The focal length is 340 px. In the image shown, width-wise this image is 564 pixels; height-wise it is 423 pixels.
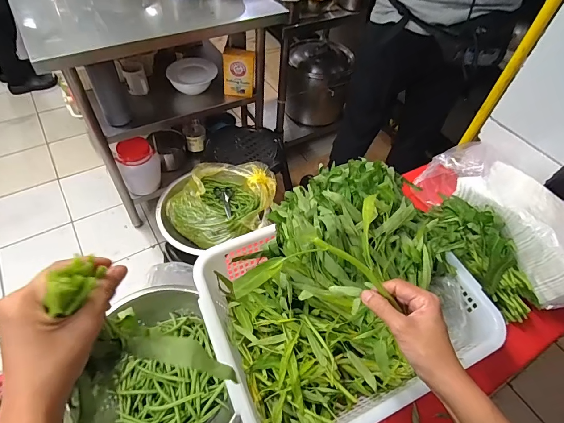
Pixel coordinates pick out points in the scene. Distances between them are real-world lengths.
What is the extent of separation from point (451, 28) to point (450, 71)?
268mm

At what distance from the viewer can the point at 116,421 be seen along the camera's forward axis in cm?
62.7

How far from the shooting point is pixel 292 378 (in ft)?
1.677

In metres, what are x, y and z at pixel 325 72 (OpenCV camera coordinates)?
(0.218, -0.689, 1.697)

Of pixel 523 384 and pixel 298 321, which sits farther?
pixel 523 384

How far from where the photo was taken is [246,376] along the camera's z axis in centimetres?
52.4

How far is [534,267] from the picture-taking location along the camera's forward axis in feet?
2.170

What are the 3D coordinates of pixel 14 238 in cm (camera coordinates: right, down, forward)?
(-120.7, 12.0, 154.9)

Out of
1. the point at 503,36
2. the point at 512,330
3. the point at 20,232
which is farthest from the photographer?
the point at 20,232

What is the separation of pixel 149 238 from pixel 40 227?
520mm

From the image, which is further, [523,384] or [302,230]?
[523,384]

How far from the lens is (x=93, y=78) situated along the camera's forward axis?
111.5cm

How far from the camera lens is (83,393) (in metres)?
0.318

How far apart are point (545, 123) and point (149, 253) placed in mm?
1446

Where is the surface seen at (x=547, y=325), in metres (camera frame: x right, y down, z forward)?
(0.521, 0.223, 0.672)

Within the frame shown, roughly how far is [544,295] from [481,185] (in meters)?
0.240

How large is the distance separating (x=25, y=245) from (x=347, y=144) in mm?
1480

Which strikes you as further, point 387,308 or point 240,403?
point 240,403

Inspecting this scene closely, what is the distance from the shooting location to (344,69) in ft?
5.769

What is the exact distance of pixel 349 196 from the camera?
0.616 meters

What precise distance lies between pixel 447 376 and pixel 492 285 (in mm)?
394

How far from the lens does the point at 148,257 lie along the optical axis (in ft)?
4.926

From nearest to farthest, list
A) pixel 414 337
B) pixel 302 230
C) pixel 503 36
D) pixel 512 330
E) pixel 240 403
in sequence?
pixel 414 337 < pixel 240 403 < pixel 302 230 < pixel 512 330 < pixel 503 36
